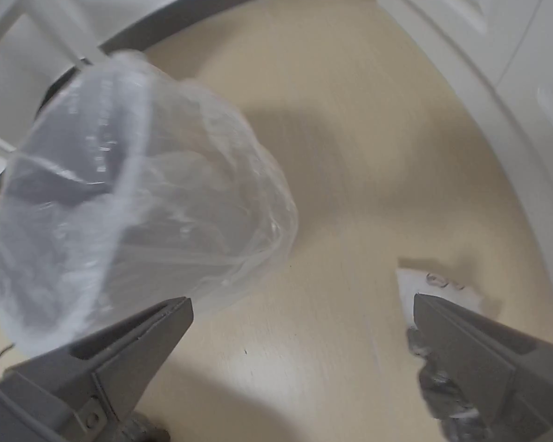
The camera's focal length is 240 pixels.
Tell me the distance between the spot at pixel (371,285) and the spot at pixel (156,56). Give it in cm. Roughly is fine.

77cm

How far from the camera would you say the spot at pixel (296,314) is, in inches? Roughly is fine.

12in

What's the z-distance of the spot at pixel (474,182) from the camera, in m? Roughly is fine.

0.27m

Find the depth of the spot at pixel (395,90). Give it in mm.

337mm

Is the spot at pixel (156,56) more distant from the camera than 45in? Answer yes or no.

no

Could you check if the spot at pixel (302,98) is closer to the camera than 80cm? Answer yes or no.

yes

